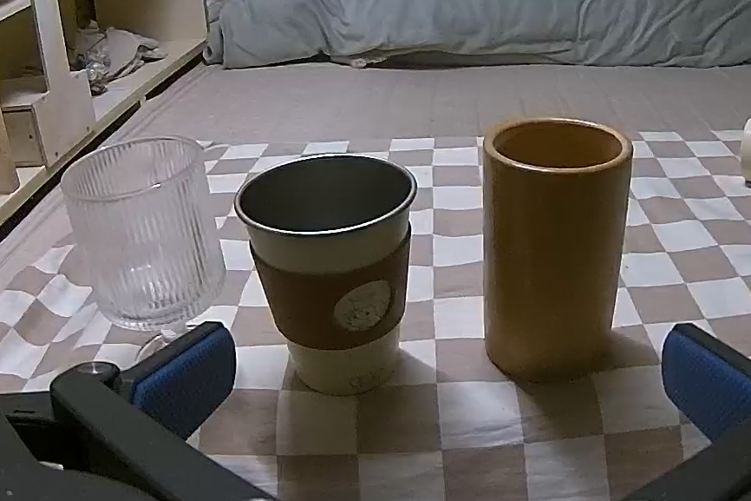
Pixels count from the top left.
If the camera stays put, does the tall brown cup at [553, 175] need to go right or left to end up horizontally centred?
left
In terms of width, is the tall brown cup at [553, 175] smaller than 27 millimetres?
no
